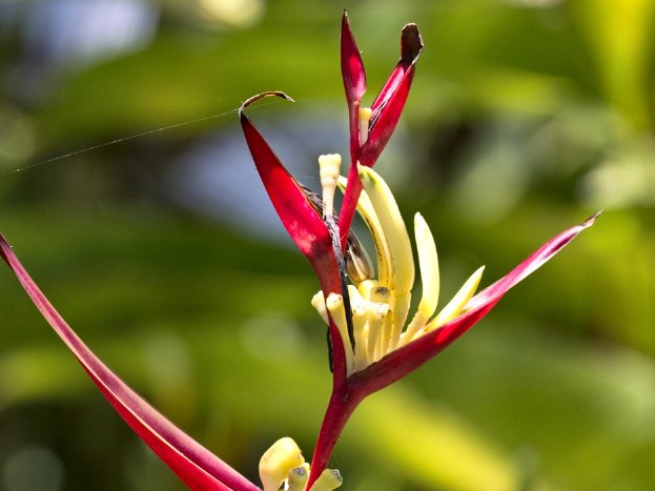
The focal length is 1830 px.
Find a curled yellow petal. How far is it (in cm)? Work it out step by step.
Pixel: (457, 301)
Edges: (432, 329), (484, 266)
Size in pixels = √((484 - 432)² + (329 - 266)²) = 82 px
Real size ≈ 2.0 cm
Distance from the camera = focal length · real size / size in pixels = 1830 · 2.0 / 82 = 44.6 cm
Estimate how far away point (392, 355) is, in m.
0.44
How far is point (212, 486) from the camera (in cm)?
42.6
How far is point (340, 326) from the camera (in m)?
0.43
